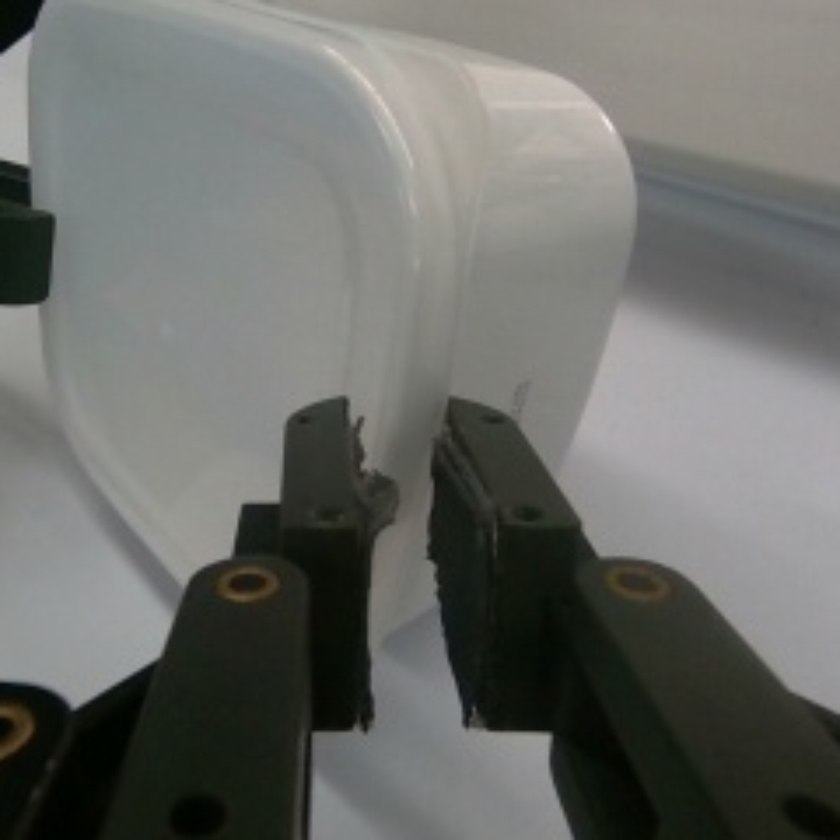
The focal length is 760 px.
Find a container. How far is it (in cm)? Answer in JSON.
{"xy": [337, 194], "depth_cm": 10.8}
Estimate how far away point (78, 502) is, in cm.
23.7
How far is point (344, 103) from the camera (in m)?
0.099
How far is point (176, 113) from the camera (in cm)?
14.5
